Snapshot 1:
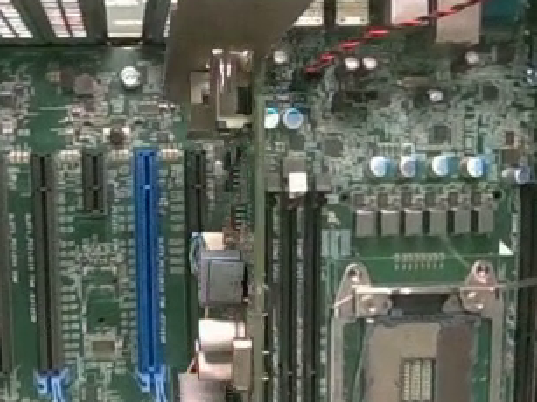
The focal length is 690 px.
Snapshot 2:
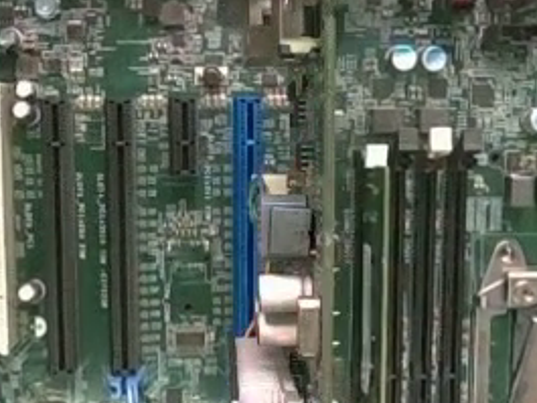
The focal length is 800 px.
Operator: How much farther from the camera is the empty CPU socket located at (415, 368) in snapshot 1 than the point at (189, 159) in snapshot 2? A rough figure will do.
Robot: 5 centimetres.
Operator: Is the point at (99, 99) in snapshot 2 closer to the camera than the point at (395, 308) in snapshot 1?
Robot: Yes.
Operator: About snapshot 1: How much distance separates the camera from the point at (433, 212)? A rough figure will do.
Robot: 30 centimetres.
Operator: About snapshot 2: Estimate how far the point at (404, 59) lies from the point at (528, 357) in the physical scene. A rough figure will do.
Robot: 11 centimetres.
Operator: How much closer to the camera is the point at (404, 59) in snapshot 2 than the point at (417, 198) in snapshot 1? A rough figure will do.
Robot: 5 centimetres.
